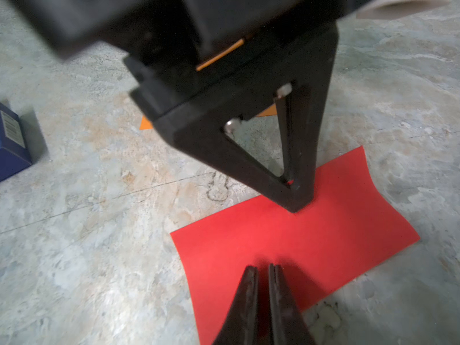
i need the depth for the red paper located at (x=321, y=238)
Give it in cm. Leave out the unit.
10.5

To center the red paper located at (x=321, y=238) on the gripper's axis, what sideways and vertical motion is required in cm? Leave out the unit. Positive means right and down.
(+3.3, -1.0)

